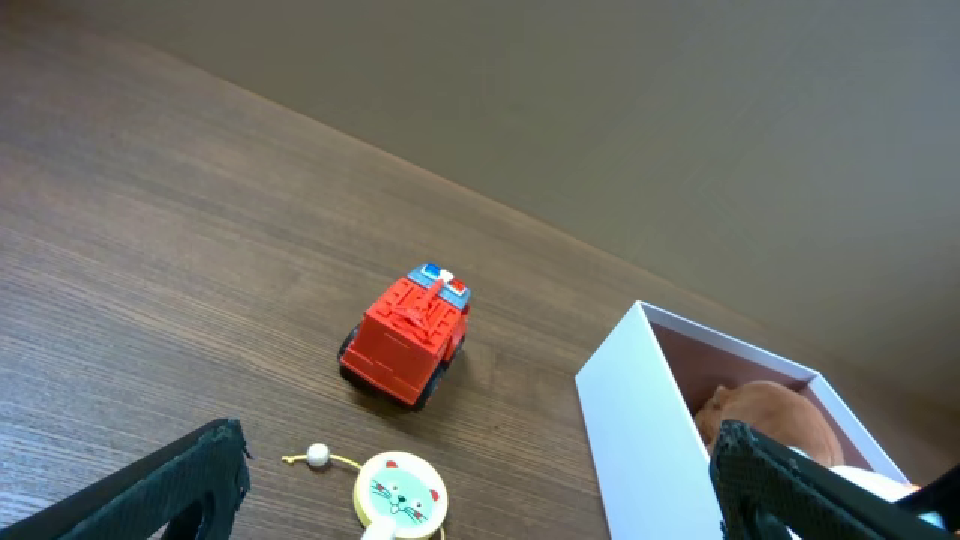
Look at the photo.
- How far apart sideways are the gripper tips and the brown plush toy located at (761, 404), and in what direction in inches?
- Right 8.1 inches.
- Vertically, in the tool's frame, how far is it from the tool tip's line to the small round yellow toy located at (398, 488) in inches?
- Down 5.7 inches.
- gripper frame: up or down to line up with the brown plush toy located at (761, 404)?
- Down.
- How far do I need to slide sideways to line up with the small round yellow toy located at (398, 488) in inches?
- Left 1.7 inches.
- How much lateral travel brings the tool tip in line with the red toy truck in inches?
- Left 1.7 inches.
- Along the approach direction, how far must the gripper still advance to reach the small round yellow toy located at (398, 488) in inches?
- 4.3 inches.
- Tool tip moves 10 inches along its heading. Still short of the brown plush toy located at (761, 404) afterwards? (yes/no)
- No.
